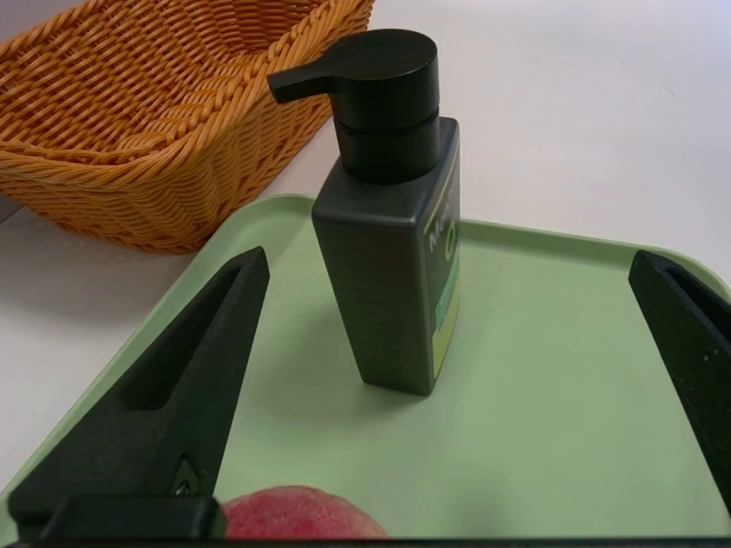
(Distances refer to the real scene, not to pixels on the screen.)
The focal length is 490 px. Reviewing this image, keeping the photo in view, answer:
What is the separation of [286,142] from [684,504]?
29.8 cm

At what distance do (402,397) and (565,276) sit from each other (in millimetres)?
105

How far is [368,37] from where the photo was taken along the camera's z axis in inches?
5.51

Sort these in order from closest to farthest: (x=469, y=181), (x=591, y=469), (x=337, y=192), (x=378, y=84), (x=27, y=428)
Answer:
(x=378, y=84), (x=337, y=192), (x=591, y=469), (x=27, y=428), (x=469, y=181)

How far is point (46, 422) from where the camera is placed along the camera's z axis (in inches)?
9.41

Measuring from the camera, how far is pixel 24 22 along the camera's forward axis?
1.126ft

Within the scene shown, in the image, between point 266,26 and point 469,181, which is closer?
point 469,181

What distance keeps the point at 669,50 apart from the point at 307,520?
44.3 cm

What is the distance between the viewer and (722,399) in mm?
79

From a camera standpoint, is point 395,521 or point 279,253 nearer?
point 395,521

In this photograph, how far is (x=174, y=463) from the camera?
0.075 metres

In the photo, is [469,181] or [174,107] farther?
[174,107]

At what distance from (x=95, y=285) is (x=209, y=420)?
0.809ft

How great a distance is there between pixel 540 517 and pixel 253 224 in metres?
0.218

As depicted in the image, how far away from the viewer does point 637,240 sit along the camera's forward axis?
253 millimetres

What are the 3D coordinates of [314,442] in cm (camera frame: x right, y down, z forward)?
(-2.1, 7.0, 20.6)

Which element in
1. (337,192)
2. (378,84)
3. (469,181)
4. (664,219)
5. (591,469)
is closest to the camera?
(378,84)

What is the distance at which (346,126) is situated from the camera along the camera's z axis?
0.459 feet

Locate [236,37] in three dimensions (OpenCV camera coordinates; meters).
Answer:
(-0.114, -0.211, 0.449)

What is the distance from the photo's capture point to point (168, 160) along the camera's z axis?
0.213 metres

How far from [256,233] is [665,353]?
0.241 m

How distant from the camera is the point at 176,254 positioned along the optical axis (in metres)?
0.302

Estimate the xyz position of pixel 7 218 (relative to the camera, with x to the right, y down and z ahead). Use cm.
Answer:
(-24.2, -3.8, 35.4)
